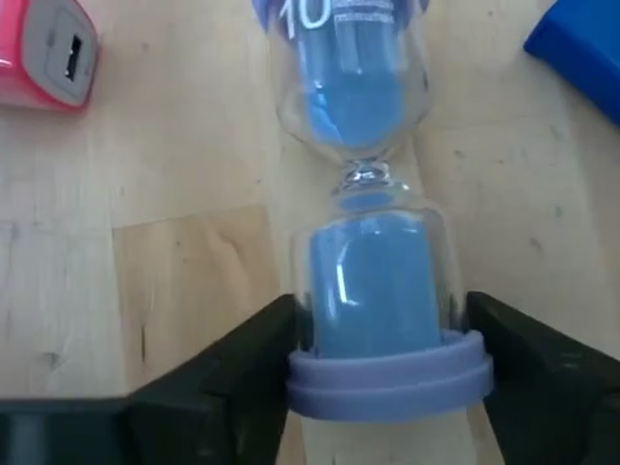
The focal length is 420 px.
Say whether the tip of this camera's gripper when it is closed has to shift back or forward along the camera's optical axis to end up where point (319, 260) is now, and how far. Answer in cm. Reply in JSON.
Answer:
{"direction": "back", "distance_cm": 2.3}

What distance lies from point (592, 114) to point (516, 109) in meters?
0.022

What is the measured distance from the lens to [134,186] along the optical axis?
0.391 feet

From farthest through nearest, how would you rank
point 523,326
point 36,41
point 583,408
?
point 36,41 → point 523,326 → point 583,408

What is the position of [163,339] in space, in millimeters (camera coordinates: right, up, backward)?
(-38, -28, -113)

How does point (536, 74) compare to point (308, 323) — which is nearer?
point (308, 323)

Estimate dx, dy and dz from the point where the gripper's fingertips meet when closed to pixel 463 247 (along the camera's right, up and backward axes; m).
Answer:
(0.022, 0.016, -0.003)

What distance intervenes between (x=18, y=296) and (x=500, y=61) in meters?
0.148

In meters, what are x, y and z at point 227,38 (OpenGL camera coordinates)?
(-0.023, 0.056, -0.124)

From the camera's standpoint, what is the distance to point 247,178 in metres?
0.118

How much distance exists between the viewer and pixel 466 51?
0.389ft

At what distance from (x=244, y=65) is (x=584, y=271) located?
0.111 meters

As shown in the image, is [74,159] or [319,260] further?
[74,159]

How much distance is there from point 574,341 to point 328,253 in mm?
49

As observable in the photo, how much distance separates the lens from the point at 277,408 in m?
0.081

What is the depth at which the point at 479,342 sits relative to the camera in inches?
3.06

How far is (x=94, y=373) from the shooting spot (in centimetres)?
11.3

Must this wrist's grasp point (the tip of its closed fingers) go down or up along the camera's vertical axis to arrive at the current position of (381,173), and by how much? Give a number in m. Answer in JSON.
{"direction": "up", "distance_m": 0.033}

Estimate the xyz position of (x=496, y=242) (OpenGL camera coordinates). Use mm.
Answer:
(51, -3, -110)

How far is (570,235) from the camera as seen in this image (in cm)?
10.9

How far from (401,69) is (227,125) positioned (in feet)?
0.171

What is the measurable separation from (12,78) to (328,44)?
0.240 feet

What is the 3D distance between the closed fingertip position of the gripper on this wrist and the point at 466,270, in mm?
25

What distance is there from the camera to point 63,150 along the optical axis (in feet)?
0.400

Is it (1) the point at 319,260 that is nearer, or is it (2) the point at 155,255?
(1) the point at 319,260

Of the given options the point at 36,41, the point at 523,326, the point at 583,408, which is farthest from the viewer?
the point at 36,41

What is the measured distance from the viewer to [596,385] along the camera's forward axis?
0.057 m
